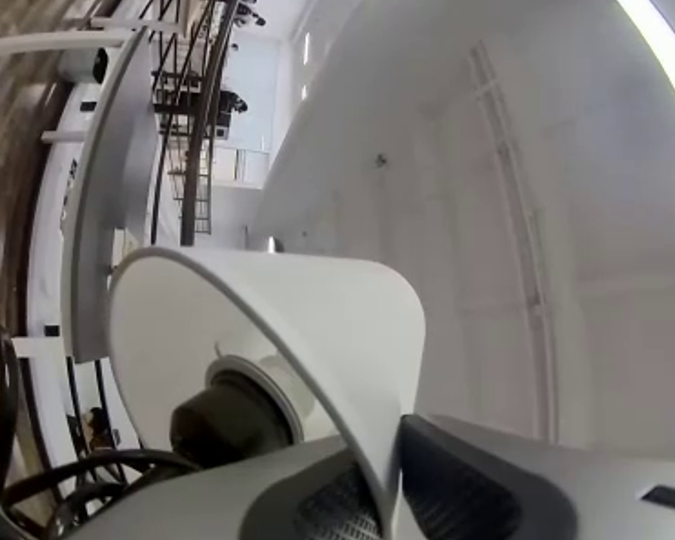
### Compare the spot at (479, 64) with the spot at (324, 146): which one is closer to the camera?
the spot at (479, 64)

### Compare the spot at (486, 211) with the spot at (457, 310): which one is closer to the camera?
the spot at (486, 211)

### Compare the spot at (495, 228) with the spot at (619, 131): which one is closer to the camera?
the spot at (619, 131)

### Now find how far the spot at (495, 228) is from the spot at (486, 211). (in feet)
0.7 feet

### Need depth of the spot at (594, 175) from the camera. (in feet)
5.0 feet

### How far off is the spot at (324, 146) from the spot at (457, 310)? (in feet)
11.5 feet

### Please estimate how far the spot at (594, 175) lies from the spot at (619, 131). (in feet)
1.3 feet

